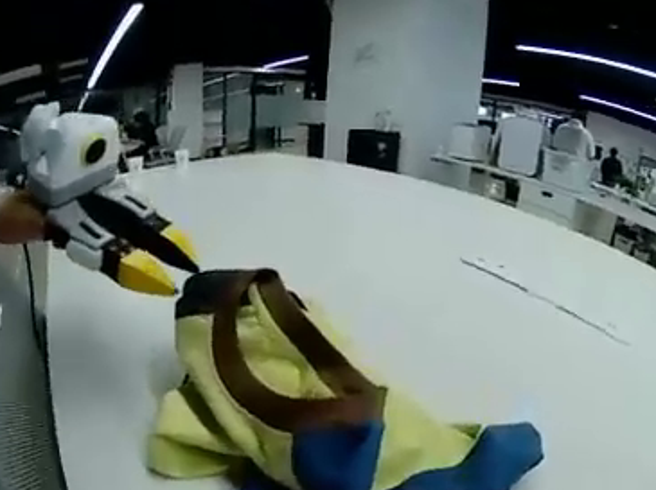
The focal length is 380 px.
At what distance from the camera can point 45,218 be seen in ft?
0.829

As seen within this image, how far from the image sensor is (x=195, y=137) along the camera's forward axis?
596.6 centimetres

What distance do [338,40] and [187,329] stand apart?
353.7 centimetres

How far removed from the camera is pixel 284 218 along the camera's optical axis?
0.738 metres

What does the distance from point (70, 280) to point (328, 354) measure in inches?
17.98

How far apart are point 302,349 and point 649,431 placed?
0.322m

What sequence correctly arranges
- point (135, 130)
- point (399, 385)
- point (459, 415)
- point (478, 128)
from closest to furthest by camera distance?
point (459, 415)
point (399, 385)
point (478, 128)
point (135, 130)

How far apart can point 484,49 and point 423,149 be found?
4.413 ft

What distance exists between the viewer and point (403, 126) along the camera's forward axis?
2.842 meters

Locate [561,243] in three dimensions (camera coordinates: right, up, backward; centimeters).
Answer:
(54.7, 3.5, -78.1)

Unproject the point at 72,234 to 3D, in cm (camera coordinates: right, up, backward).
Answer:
(-19.6, 2.1, -24.8)

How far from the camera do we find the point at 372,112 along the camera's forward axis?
3.027m

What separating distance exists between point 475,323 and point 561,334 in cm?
11.5

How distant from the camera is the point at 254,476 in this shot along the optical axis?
0.610ft

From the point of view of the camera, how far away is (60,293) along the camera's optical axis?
0.426 meters

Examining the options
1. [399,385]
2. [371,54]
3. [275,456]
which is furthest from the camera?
[371,54]

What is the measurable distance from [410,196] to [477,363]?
764mm

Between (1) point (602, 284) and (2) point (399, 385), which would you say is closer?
(2) point (399, 385)

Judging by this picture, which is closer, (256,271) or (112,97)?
(256,271)

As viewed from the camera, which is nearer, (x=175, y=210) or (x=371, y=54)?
(x=175, y=210)

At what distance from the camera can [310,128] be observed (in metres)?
3.815

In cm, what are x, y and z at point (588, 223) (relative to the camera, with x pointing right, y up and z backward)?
(181.2, 27.1, -223.9)

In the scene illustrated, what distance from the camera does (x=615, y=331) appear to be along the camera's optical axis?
1.292ft
